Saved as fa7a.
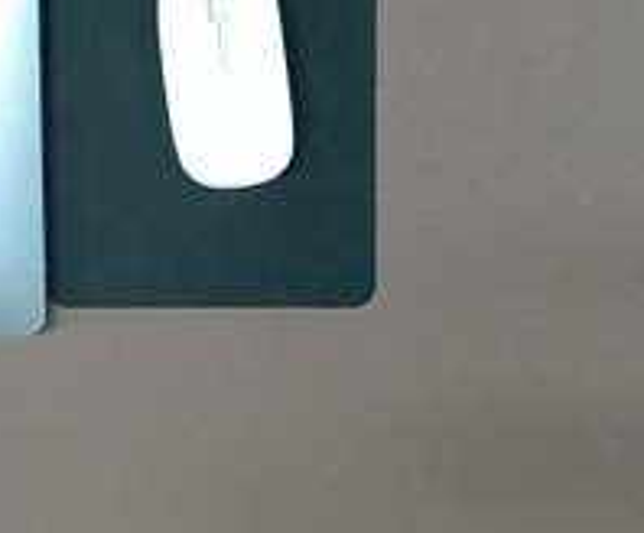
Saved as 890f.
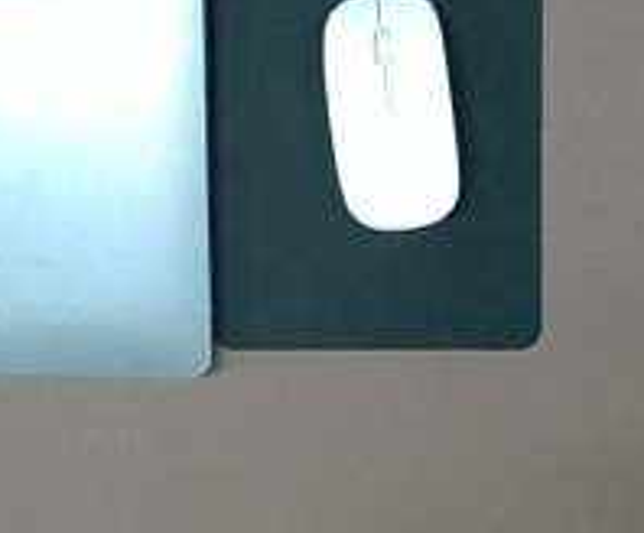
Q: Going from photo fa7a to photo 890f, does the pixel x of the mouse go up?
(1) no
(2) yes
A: 2
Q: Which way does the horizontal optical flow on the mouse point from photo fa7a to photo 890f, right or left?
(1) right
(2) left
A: 1
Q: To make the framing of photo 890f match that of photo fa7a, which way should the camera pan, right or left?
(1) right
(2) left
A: 1
